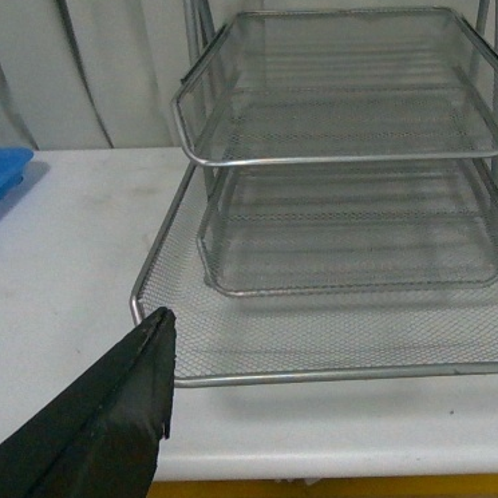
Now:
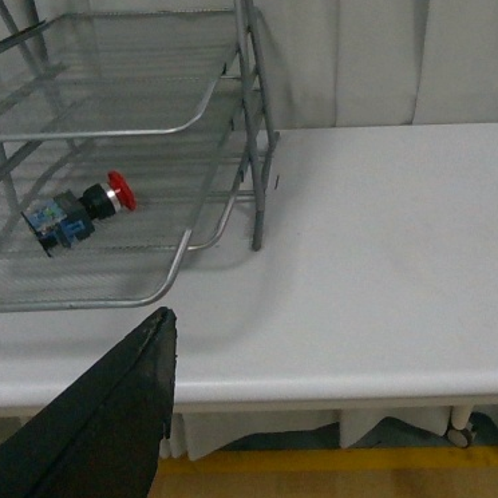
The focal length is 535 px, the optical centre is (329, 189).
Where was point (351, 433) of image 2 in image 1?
hidden
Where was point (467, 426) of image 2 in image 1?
hidden
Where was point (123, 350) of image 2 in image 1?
on the gripper
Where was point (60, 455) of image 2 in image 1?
on the gripper
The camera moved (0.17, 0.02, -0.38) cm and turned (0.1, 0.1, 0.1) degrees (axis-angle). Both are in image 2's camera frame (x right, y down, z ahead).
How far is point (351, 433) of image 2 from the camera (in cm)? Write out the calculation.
Same point in image 1: hidden, so can't triangulate
Depth ~ 99.3 cm
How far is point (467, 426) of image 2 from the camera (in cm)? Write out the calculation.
Same point in image 1: hidden, so can't triangulate
Depth ~ 101.9 cm
